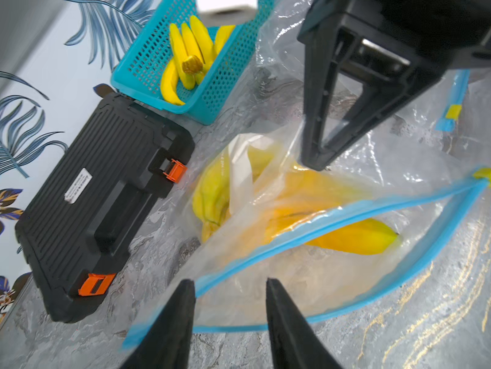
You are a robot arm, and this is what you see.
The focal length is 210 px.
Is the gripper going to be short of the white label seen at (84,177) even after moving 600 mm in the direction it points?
no
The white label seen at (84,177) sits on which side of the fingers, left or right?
left
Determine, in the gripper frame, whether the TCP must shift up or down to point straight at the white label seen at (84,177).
down
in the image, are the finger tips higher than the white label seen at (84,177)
no
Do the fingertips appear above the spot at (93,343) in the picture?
yes
